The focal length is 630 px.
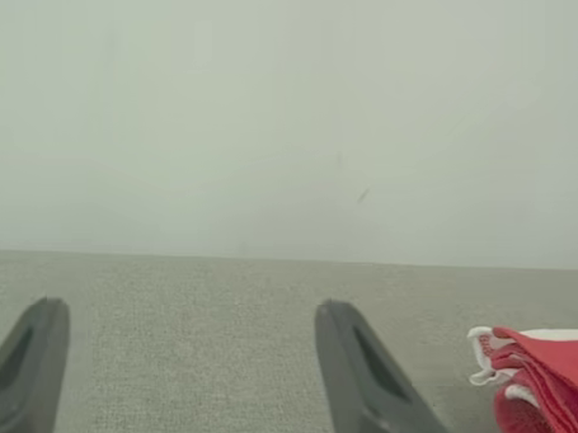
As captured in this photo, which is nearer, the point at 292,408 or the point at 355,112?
the point at 292,408

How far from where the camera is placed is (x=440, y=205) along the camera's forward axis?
70.0 centimetres

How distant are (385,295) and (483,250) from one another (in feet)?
1.091

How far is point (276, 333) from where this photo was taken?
362 millimetres

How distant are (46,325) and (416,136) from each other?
604mm

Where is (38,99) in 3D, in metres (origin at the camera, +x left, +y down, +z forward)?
(0.233, -0.111, 0.557)

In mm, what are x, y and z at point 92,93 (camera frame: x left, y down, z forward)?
(183, -117, 567)

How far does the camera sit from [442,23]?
628mm

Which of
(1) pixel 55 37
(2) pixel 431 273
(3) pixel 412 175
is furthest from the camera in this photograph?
(3) pixel 412 175

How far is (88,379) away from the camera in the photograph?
0.293 m

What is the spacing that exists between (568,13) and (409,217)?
242 millimetres

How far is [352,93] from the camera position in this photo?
2.069 ft

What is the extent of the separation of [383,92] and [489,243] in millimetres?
219

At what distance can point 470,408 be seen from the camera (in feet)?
1.055

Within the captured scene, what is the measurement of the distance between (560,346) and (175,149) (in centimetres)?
40.9

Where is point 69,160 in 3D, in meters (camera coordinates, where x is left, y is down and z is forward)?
(0.213, -0.056, 0.584)

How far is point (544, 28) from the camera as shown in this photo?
655mm

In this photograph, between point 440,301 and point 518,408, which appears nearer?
point 518,408

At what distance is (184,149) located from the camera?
0.608 meters

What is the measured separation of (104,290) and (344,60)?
1.139 ft

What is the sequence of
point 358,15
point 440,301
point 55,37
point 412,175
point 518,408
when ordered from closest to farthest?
point 518,408, point 440,301, point 55,37, point 358,15, point 412,175

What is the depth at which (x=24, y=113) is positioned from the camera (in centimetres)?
55.8

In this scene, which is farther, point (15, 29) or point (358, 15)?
point (358, 15)
